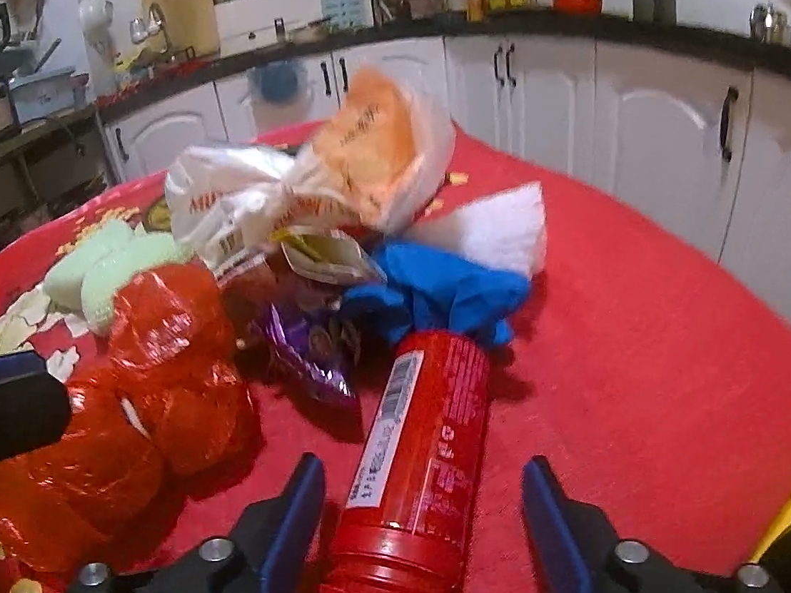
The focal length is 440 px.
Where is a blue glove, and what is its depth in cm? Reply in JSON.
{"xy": [433, 288], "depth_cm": 15.1}
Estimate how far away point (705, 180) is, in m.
0.592
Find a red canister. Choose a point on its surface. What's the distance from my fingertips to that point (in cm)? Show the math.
Where the fingertips would meet: at (428, 477), depth ~ 12.9 cm
Red canister: at (405, 520), depth ~ 10.1 cm
Forward = object depth - fingertip depth = 10.1 - 12.9 = -2.8 cm
Right of the fingertips ~ -0.6 cm
Down from the fingertips ~ 0.3 cm
Straight-line distance = sqrt(forward**2 + right**2 + down**2) = sqrt((-2.8)**2 + (-0.6)**2 + 0.3**2) = 2.9 cm
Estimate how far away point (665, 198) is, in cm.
70.6
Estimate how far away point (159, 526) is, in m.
0.125
